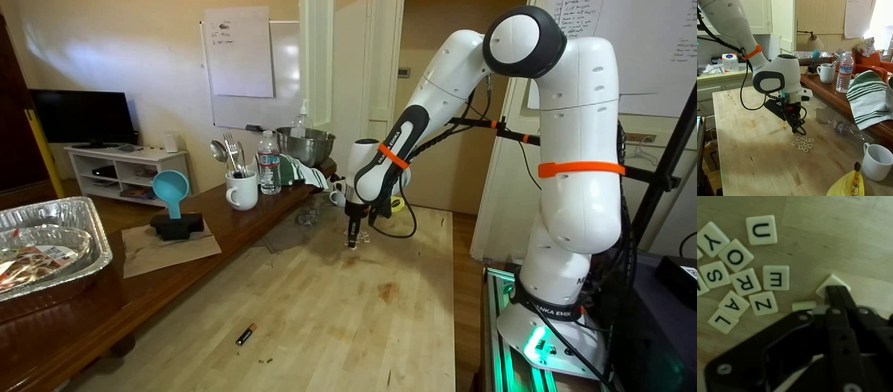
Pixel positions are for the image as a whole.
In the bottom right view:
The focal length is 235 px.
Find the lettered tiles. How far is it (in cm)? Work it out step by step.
Pixel: (745, 282)
Endpoints: (733, 287), (757, 278)
Size in pixels = √((757 - 733)² + (287 - 278)²) = 26 px
Actual size ≈ 1.9 cm
Distance = focal length × actual size / size in pixels = 235 × 1.9 / 26 = 17.2 cm
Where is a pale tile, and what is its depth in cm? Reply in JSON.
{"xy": [832, 280], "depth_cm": 17.1}
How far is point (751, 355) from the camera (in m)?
0.093
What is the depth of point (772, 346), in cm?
9.7
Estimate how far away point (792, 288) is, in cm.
17.6
